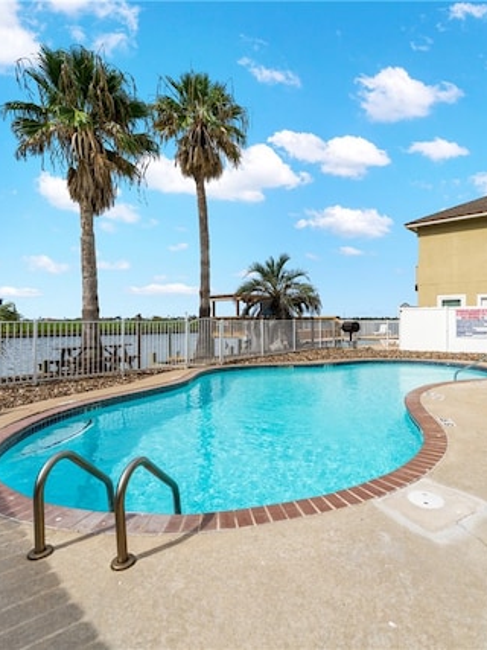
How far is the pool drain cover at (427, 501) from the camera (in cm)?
328.5
